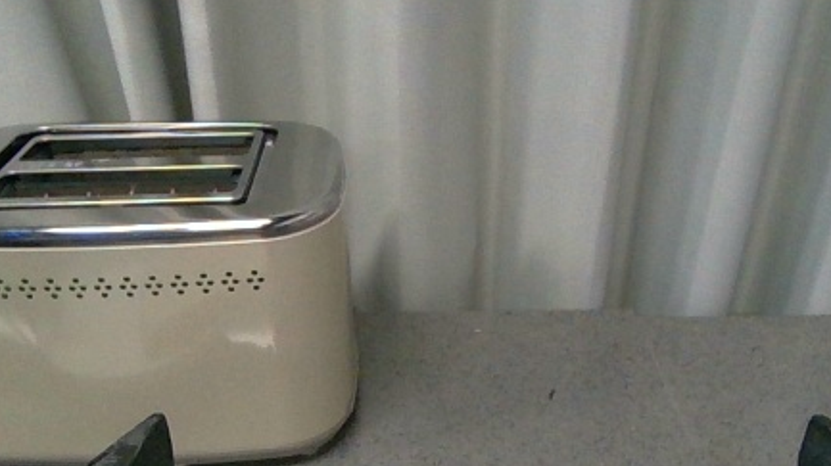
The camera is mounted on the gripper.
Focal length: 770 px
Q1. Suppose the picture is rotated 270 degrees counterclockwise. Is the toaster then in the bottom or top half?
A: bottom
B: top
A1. B

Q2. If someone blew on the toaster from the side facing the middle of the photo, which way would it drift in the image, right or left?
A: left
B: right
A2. A

